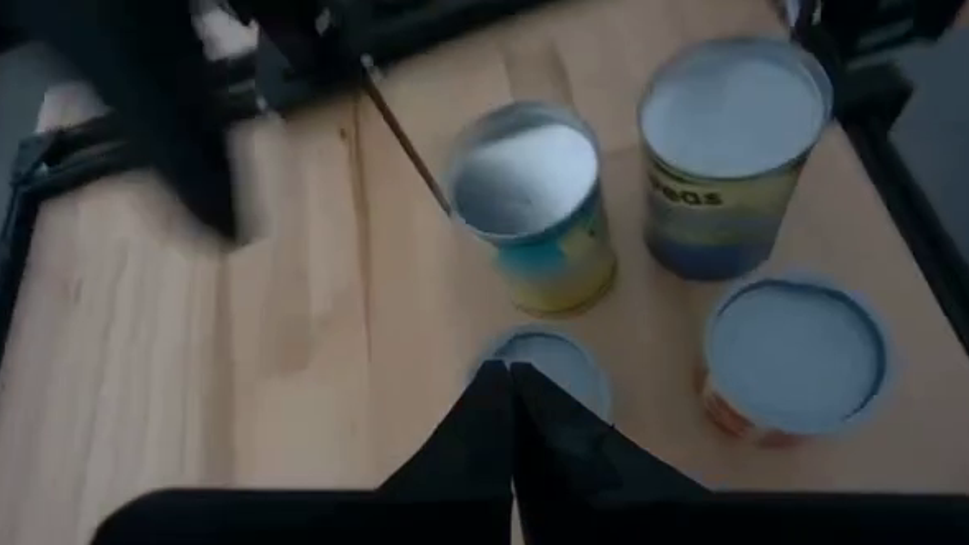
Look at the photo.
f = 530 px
Sideways and up-down adjustment to point the claw at the can located at 734,112? 9.1 cm right and 5.4 cm up.
The can located at 734,112 — how far ahead of the fingertips along the approach axis? Approx. 12.0 cm.
